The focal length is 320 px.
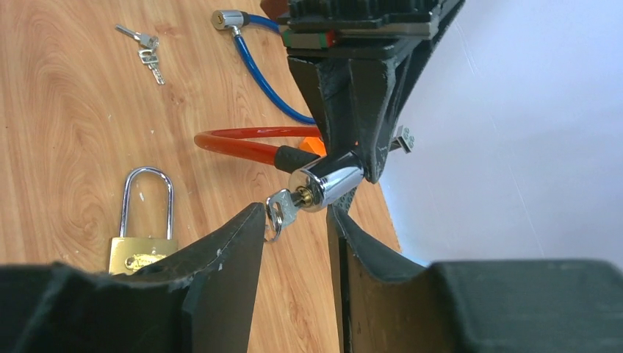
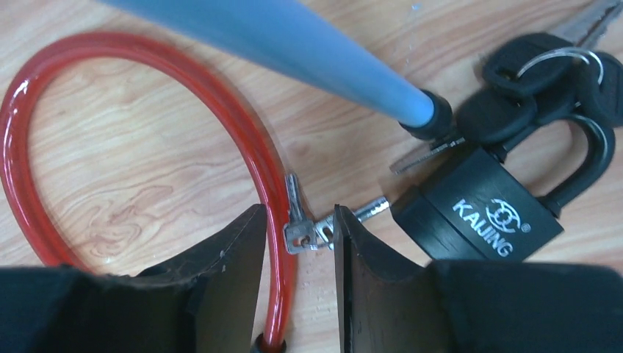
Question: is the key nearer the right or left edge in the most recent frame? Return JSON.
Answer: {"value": "right"}

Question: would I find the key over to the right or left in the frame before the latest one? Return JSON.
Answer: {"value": "left"}

